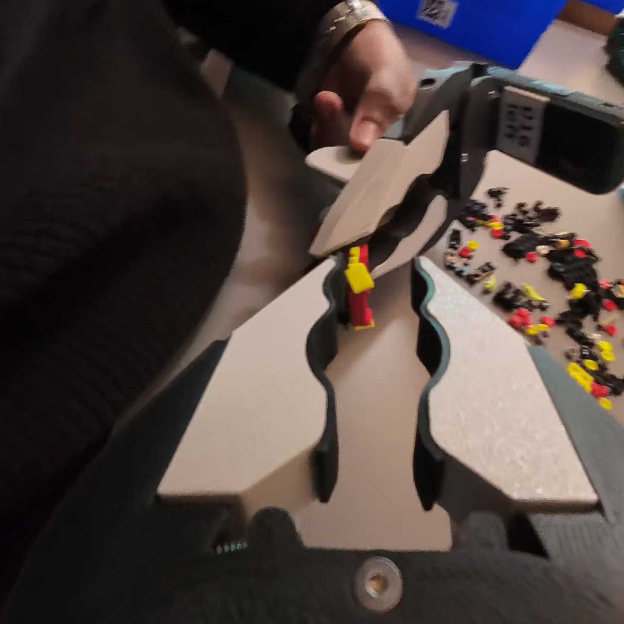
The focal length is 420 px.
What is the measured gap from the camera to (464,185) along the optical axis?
0.775 ft

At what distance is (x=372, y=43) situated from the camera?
24.2 centimetres

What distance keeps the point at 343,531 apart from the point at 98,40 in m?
0.251

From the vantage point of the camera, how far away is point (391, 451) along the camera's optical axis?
21.3 cm

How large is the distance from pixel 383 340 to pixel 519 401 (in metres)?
0.174

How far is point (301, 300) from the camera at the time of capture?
10.9cm

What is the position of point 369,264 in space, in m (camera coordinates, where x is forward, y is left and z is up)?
(0.194, -0.030, 0.022)

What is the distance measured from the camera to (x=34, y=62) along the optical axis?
172 mm

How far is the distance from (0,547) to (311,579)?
0.574 ft

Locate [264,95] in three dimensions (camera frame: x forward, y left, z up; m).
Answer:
(0.364, 0.036, 0.187)

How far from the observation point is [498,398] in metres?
0.075

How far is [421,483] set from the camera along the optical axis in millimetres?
77

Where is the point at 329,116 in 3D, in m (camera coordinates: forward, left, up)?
(0.226, -0.012, 0.108)

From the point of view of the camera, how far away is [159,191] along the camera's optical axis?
0.206m

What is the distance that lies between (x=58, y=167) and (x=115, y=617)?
165 mm

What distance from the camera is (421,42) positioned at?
0.487 metres

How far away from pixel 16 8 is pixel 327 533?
211 millimetres
